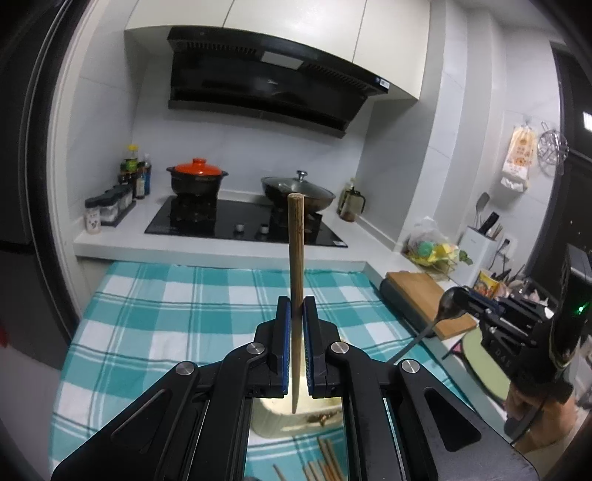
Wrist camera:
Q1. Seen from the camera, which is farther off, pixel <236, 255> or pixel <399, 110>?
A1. pixel <399, 110>

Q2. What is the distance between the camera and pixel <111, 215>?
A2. about 58.9 cm

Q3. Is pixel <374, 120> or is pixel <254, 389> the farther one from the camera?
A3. pixel <374, 120>

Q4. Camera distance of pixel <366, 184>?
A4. about 117.1 cm

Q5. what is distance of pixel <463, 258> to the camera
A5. about 78.1 cm

